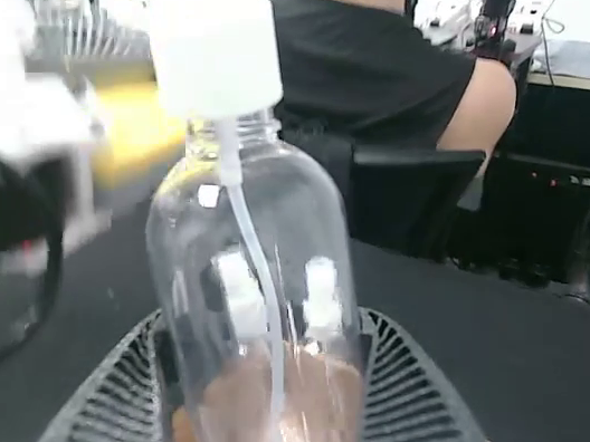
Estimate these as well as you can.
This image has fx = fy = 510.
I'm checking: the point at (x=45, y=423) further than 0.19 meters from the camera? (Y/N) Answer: Y
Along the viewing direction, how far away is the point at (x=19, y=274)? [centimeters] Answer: 50.0 centimeters
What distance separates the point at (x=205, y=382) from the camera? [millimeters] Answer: 136 millimeters
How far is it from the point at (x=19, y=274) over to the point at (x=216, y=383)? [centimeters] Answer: 44.3 centimeters
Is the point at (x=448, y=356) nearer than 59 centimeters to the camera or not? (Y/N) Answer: Y
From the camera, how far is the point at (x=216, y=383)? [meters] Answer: 0.135 meters
